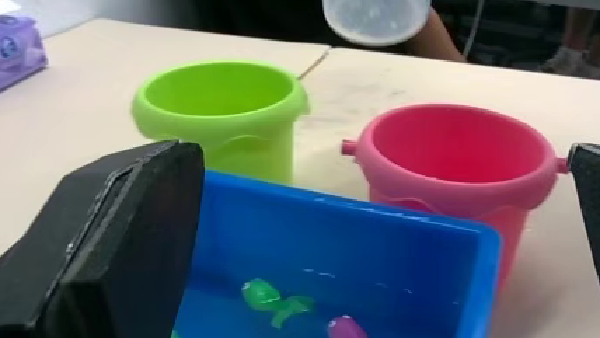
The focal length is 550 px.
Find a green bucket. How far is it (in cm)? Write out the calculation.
Pixel: (240, 139)
Edge pixels: (136, 94), (292, 128)
Size in pixels = √((292 - 136)² + (128 - 94)²) = 160 px
Real size ≈ 10.5 cm
Depth = focal length × real size / size in pixels = 550 × 10.5 / 160 = 36.1 cm
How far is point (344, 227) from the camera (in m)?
0.276
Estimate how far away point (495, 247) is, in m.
0.255
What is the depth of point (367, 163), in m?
0.303
